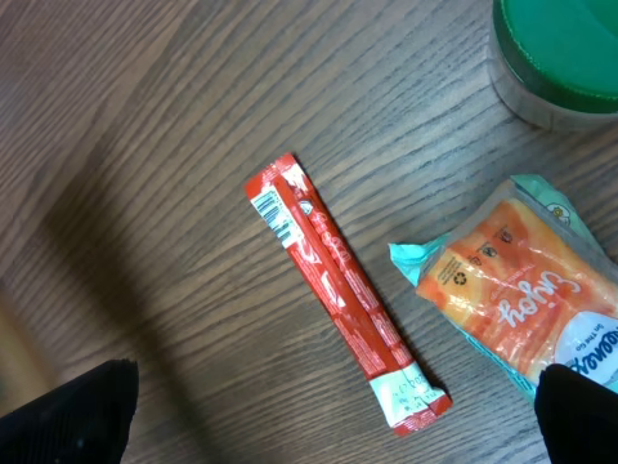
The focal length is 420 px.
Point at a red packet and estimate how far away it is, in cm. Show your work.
Position in the image: (281, 191)
Endpoints: (264, 169), (428, 424)
Size in pixels = √((428 − 264)² + (424 − 169)²) = 303 px
True size ≈ 15.6 cm
Distance from the camera = focal length × true size ÷ size in pixels = 420 × 15.6 ÷ 303 = 21.6 cm
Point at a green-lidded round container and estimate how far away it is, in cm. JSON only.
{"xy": [595, 57], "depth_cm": 10.5}
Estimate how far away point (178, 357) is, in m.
0.268
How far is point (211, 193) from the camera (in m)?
0.244
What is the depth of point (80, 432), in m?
0.076
